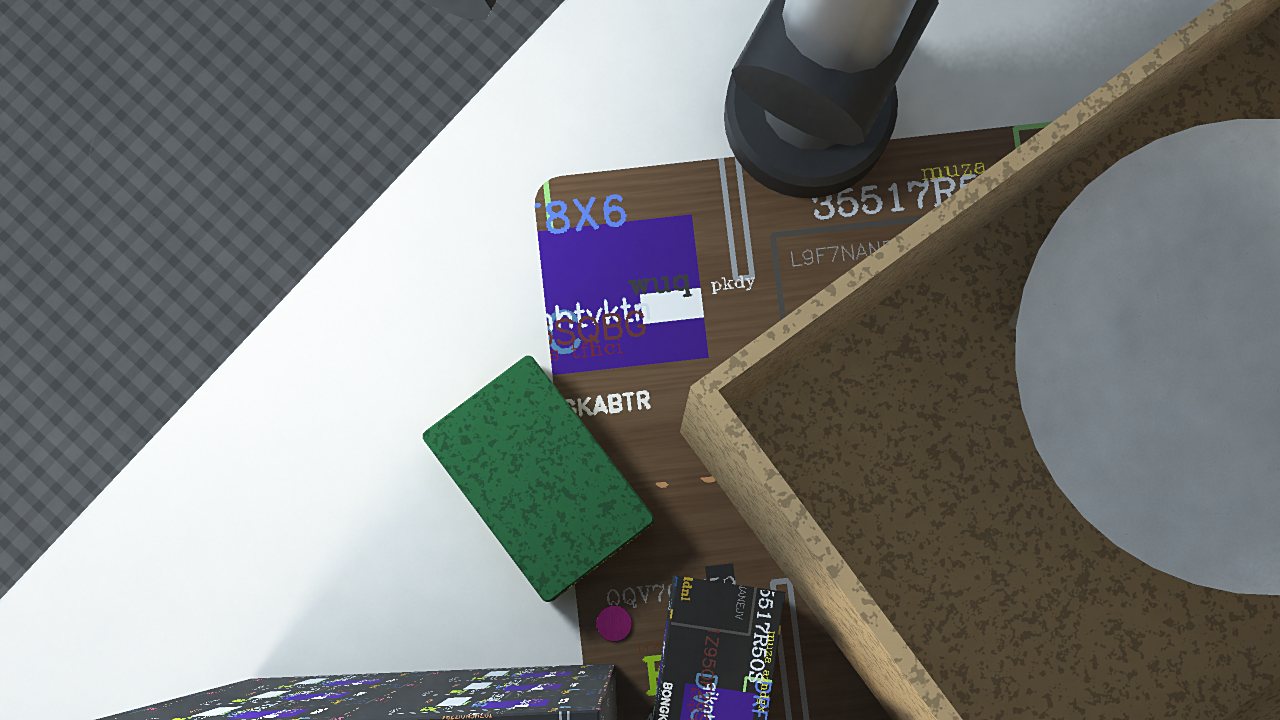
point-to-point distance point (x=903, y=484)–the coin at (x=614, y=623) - 0.17 m
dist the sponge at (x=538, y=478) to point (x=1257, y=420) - 0.36 m
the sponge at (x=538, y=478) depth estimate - 0.87 m
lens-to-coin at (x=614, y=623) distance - 0.89 m
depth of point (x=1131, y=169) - 0.82 m
